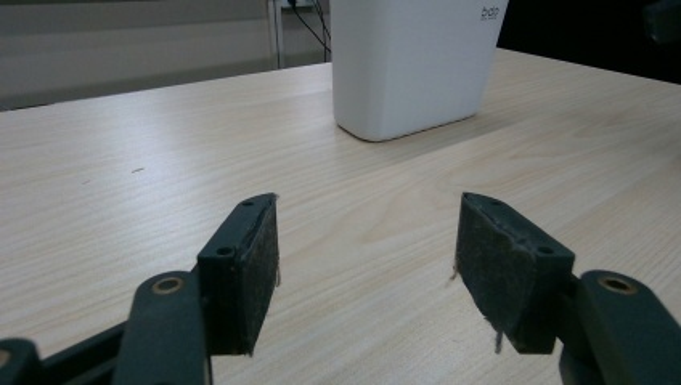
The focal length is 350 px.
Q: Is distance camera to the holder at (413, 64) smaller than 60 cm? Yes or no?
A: yes
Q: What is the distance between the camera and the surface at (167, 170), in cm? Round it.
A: about 25 cm
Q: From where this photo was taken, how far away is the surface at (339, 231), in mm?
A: about 200 mm
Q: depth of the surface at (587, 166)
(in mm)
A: about 273 mm
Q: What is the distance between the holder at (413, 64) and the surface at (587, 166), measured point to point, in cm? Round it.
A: about 16 cm
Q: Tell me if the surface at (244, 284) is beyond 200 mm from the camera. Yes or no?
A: no
